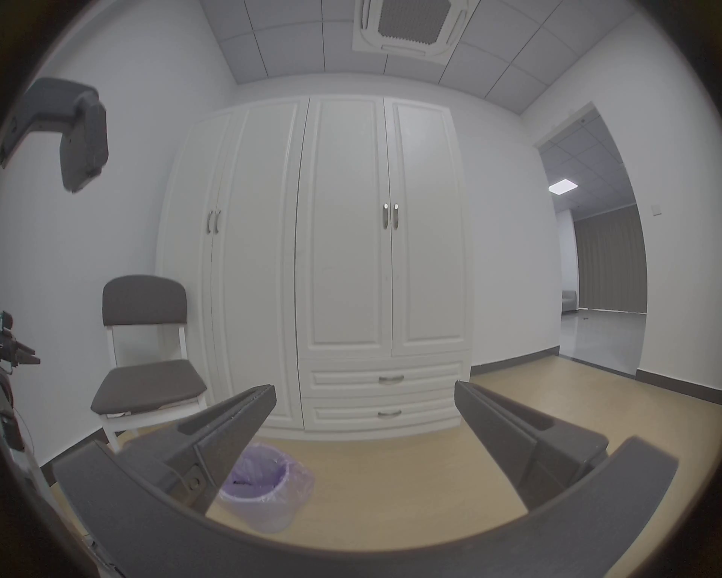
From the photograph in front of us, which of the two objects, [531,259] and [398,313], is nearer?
[398,313]

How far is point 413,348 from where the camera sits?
81.0 cm

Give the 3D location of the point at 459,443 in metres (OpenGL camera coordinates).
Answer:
(0.474, -0.738, -0.718)

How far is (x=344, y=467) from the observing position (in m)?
0.64

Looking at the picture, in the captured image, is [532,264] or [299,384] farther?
[532,264]

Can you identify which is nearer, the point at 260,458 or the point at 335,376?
the point at 260,458

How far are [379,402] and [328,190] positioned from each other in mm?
959

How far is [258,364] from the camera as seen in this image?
2.486 feet

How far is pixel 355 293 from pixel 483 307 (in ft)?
3.96

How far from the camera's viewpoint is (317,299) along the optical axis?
776 mm

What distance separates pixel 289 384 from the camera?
76.9 centimetres

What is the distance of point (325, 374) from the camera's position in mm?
780

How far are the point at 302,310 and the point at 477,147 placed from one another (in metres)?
2.04

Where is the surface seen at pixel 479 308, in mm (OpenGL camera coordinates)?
(952, -156, -1414)

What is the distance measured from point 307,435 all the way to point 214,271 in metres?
0.88

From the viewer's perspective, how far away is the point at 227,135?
72.8 centimetres

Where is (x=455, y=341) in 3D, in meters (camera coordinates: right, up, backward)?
(0.438, -0.239, -0.825)

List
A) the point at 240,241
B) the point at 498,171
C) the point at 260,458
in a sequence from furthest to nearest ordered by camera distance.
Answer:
the point at 498,171 > the point at 240,241 > the point at 260,458

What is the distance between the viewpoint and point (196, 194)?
72.0cm

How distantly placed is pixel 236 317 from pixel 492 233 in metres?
1.87

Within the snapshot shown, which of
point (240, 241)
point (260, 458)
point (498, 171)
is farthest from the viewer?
point (498, 171)

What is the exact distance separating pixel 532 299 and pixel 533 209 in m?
0.90

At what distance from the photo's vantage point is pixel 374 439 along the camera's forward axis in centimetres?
81.0
